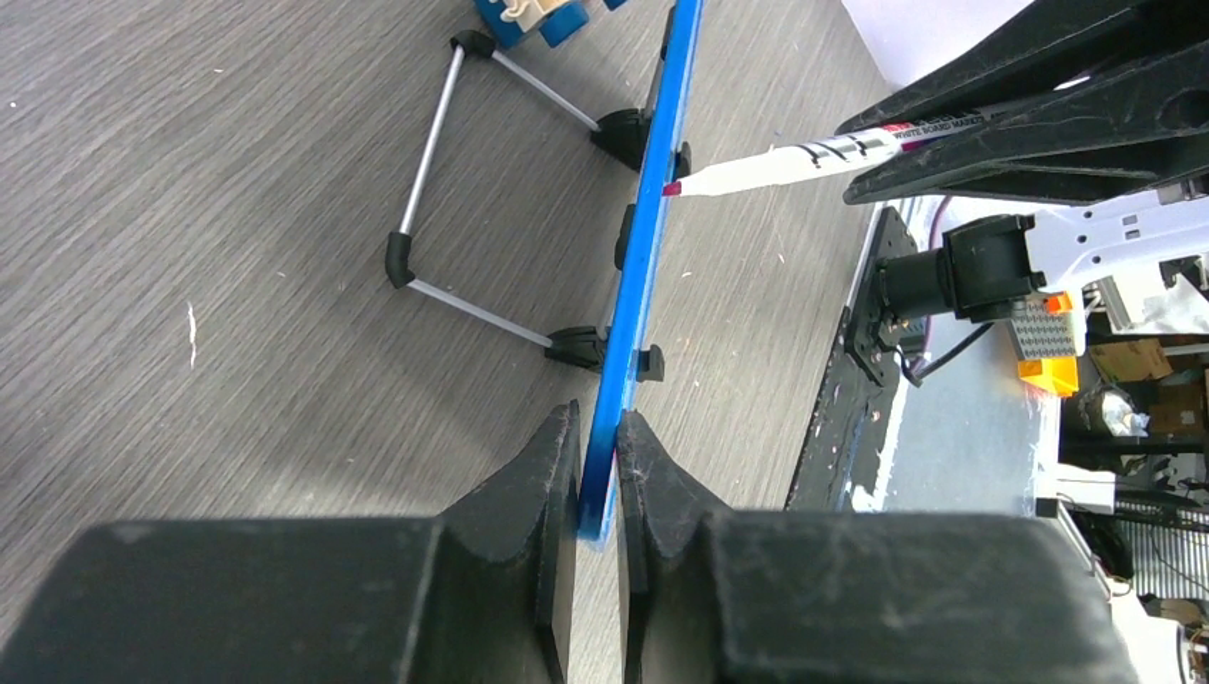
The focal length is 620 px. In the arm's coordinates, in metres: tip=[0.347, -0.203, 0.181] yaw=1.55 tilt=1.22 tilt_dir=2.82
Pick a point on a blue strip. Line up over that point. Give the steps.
Blue strip: pixel (628, 335)
Spot straight below the gripper: (366, 453)
Error right in the image ≈ -0.004 m
Error up in the image ≈ 0.016 m
Image right, in the arm's axes = (cos(yaw), sin(yaw)) = (cos(1.55), sin(1.55)) = (0.021, 1.000)
Image up, in the arm's axes = (-sin(yaw), cos(yaw)) = (-1.000, 0.021)
Move = error right × image right + error up × image up = -0.004 × (0.021, 1.000) + 0.016 × (-1.000, 0.021) = (-0.016, -0.004) m
New position = tip + move = (0.347, -0.203) + (-0.016, -0.004) = (0.331, -0.207) m
Distance to move = √((-0.016)² + (-0.004)²) = 0.016 m
Lined up to begin with (within 0.02 m)? 0.016 < 0.02, so yes
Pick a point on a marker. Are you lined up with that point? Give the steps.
Marker: pixel (858, 150)
Spot straight below the gripper: (366, 453)
Error right in the image ≈ 0.059 m
Error up in the image ≈ 0.074 m
Image right, in the arm's axes = (cos(yaw), sin(yaw)) = (cos(1.55), sin(1.55)) = (0.021, 1.000)
Image up, in the arm's axes = (-sin(yaw), cos(yaw)) = (-1.000, 0.021)
Move = error right × image right + error up × image up = 0.059 × (0.021, 1.000) + 0.074 × (-1.000, 0.021) = (-0.073, 0.061) m
New position = tip + move = (0.347, -0.203) + (-0.073, 0.061) = (0.274, -0.142) m
Distance to move = √((-0.073)² + 0.061²) = 0.095 m
Lined up (within 0.02 m)? 0.095 ≥ 0.02, so no
